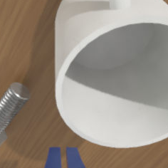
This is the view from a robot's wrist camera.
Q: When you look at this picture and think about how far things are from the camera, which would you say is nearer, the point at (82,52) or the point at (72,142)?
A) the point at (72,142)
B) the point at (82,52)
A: B
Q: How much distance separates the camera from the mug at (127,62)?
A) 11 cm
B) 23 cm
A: B
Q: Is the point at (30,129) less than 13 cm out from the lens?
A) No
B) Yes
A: A
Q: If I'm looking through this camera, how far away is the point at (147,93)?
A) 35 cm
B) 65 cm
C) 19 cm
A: C
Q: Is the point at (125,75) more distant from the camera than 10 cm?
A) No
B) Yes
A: B
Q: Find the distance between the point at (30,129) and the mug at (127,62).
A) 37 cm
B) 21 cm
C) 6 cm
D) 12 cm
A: D
